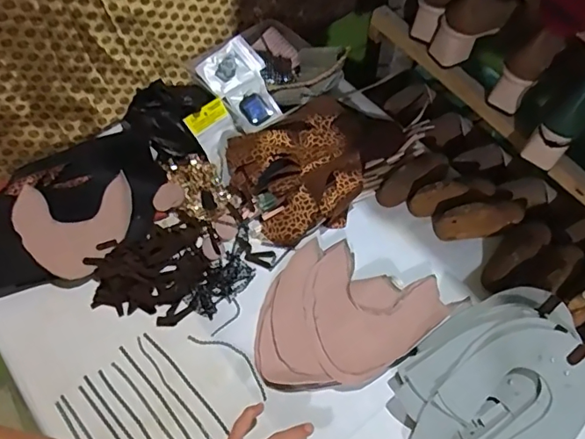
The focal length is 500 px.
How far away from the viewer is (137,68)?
91.7 cm

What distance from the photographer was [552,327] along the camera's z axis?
0.586m

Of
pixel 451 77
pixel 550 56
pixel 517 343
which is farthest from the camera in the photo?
pixel 451 77

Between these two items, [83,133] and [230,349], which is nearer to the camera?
[230,349]

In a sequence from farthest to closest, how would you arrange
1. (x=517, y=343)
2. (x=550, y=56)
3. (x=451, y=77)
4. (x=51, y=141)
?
(x=51, y=141) → (x=451, y=77) → (x=550, y=56) → (x=517, y=343)

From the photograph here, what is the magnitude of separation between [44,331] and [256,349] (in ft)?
0.952

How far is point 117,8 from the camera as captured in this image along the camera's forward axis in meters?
0.805

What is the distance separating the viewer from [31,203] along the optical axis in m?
0.748

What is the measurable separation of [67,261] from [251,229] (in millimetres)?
265

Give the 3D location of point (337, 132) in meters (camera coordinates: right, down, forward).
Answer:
(0.069, -0.133, 0.760)

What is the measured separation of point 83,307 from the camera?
0.696 meters

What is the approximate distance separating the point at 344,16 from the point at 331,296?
0.711 metres

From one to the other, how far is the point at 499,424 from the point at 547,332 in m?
0.120

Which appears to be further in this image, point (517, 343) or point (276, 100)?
point (276, 100)

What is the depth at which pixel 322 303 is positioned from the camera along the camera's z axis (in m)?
0.684

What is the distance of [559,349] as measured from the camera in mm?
568

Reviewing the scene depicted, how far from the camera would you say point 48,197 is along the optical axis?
0.774 m

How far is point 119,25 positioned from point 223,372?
586 millimetres

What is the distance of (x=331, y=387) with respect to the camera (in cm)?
64.3

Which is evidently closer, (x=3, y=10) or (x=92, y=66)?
(x=3, y=10)

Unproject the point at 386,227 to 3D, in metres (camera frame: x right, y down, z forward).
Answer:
(0.144, 0.013, 0.765)

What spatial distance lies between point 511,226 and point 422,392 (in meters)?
0.295

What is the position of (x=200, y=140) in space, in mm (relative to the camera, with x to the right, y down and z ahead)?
(-138, -118, 755)
